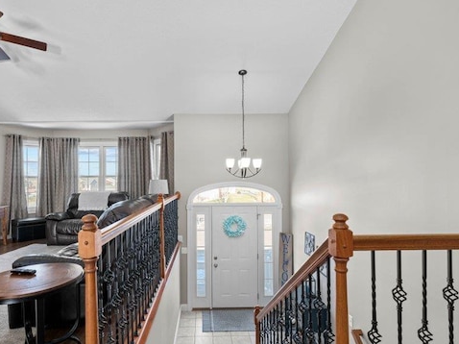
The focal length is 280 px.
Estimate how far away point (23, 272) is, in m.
2.238
